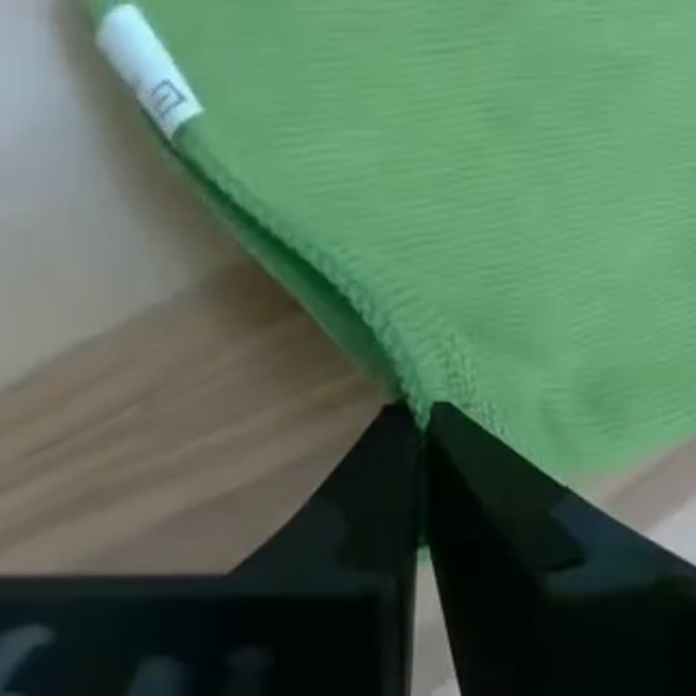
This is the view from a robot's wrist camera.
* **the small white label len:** 23 mm.
